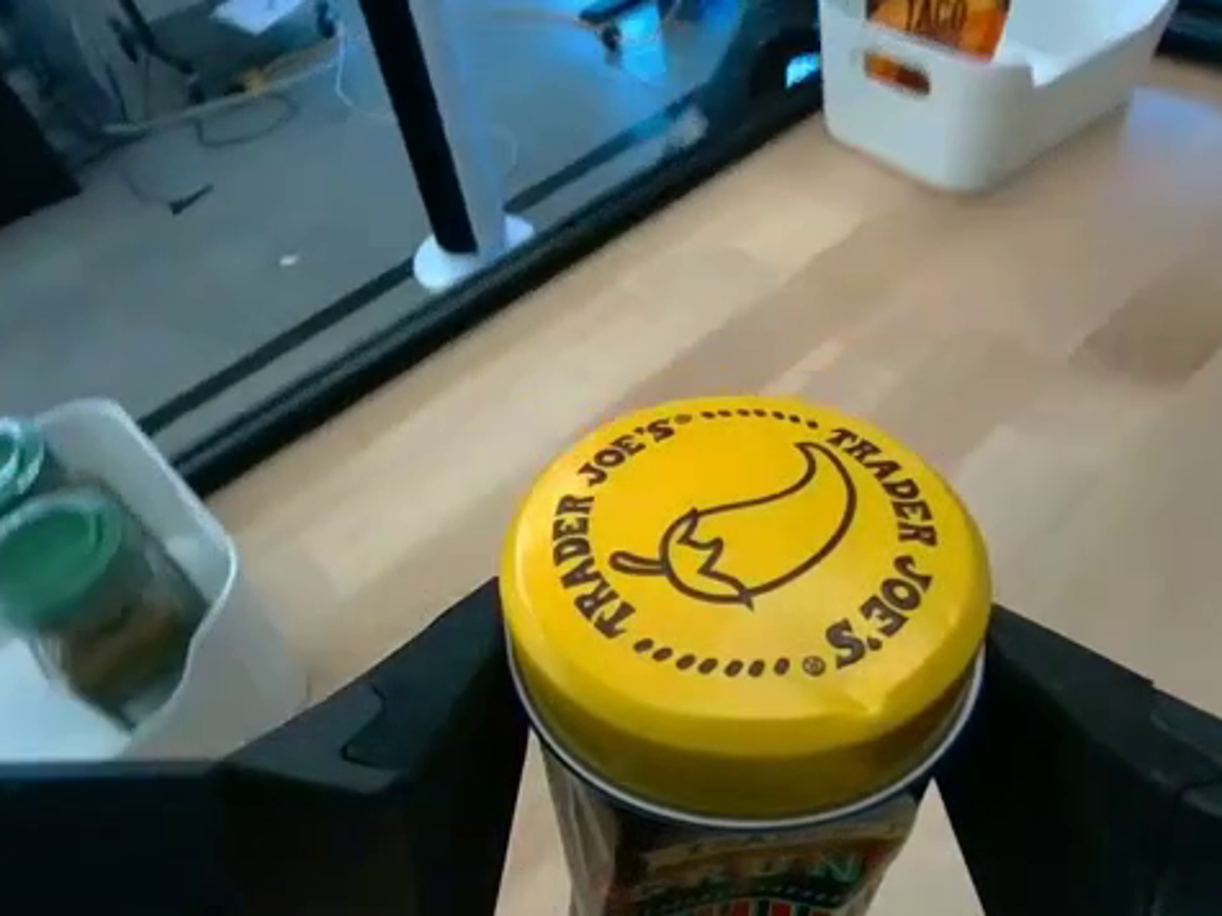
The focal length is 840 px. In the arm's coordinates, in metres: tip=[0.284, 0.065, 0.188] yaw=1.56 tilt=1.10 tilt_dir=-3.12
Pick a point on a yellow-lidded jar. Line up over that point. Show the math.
Yellow-lidded jar: pixel (744, 598)
Spot straight below the gripper: (699, 617)
Offset right in the picture ≈ 0.003 m
Offset up in the picture ≈ -0.016 m (measured parallel to the ground, though from here the point appears above the landing spot)
Picture right, in the arm's axes = (cos(yaw), sin(yaw)) = (cos(1.56), sin(1.56)) = (0.011, 1.000)
Picture up, in the arm's axes = (-sin(yaw), cos(yaw)) = (-1.000, 0.011)
Move = offset right × picture right + offset up × picture up = 0.003 × (0.011, 1.000) + (-0.016) × (-1.000, 0.011) = (0.016, 0.003) m
New position = tip + move = (0.284, 0.065) + (0.016, 0.003) = (0.300, 0.068) m
Distance to move = √(0.016² + 0.003²) = 0.016 m
Lined up before moving (within 0.02 m)? 0.016 < 0.02, so yes
